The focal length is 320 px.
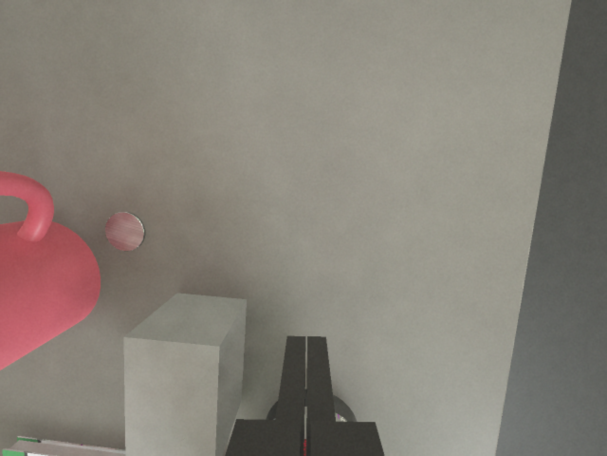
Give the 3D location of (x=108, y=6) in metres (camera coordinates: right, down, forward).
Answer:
(-0.102, -0.116, 0.164)

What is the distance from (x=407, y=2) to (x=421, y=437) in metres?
0.247

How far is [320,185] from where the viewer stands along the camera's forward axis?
174mm

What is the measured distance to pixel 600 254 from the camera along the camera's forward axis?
77.0 centimetres

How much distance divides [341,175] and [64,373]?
0.213 m

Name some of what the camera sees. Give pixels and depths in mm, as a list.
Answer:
- coin (125, 231): 181 mm
- block (184, 376): 138 mm

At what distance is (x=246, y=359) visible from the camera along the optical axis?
193mm

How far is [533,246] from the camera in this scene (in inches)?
30.49

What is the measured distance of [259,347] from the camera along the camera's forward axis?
0.191 m

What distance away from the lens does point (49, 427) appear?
20.7cm

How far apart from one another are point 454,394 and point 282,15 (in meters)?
0.235

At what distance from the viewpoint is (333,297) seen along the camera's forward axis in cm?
18.4

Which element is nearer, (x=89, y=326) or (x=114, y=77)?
(x=114, y=77)

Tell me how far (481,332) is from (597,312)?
89.5 cm

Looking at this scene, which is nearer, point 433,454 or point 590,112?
point 433,454

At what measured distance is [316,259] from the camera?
0.181 meters

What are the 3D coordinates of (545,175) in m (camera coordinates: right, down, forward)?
(0.574, -0.125, 0.746)
